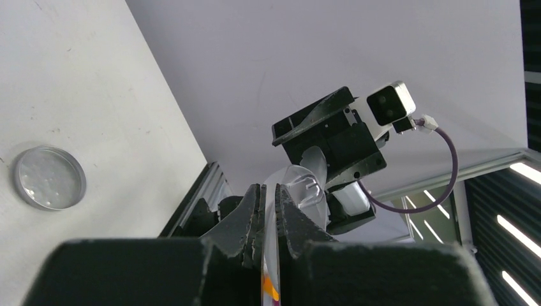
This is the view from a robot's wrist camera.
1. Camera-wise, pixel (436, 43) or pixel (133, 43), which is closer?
Pixel (133, 43).
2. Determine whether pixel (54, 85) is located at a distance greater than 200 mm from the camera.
Yep.
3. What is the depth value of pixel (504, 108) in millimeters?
835 mm.
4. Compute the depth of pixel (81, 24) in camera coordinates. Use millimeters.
498 mm.
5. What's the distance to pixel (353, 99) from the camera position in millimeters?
333 mm.
